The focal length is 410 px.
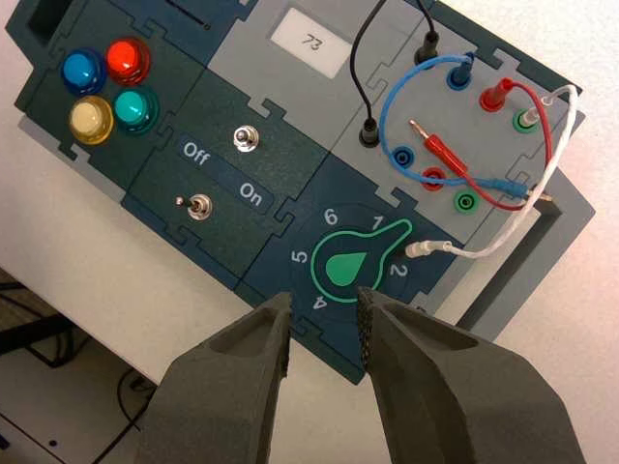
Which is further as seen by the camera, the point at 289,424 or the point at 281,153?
the point at 289,424

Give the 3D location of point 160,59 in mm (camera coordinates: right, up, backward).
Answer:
(-100, 116, -272)

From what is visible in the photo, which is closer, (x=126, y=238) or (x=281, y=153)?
(x=281, y=153)

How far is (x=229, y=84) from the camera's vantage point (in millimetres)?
266

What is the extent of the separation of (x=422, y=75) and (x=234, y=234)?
0.153 m

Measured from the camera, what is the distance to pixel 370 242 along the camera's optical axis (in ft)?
0.774

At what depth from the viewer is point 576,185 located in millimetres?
317

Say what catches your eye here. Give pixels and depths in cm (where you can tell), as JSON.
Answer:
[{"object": "green knob", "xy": [358, 261], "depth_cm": 23.7}, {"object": "black wire", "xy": [368, 130]}, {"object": "display", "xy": [314, 43], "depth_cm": 25.8}]

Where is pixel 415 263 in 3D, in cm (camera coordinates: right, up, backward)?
(6.4, -1.9, -25.2)

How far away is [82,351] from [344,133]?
2.038ft

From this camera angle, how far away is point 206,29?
266 mm

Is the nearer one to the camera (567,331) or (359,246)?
(359,246)

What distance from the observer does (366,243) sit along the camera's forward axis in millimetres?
236

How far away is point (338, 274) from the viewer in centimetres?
23.9

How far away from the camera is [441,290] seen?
25.2 cm

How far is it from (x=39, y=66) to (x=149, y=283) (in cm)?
19.3

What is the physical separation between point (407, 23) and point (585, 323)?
0.854 ft

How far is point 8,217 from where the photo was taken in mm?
395
